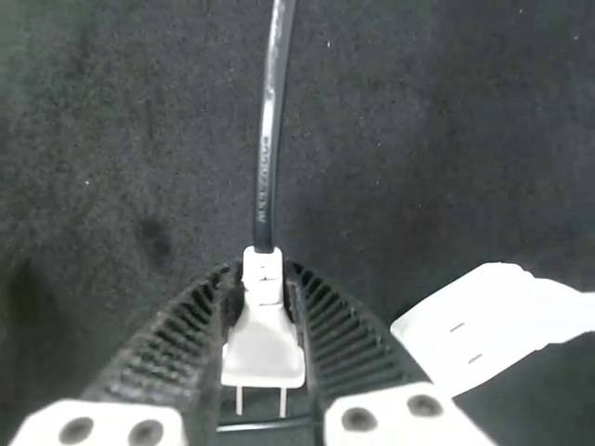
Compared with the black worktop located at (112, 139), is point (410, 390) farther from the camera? nope
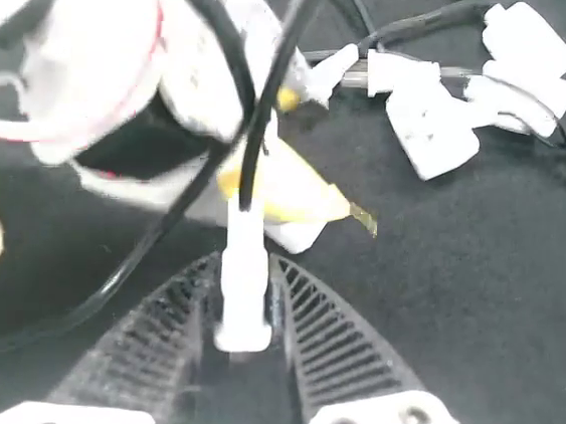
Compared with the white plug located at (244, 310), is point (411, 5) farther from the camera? yep
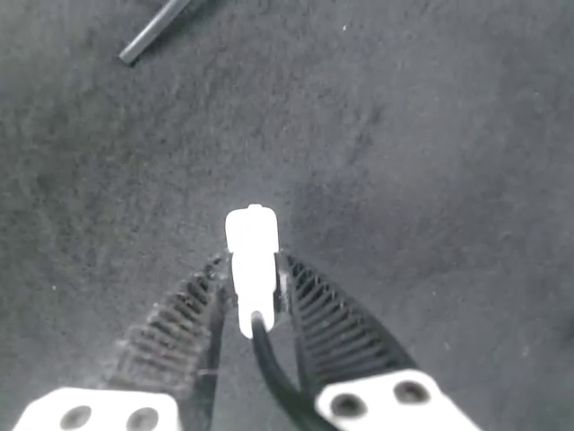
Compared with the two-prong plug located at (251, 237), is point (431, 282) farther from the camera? yep
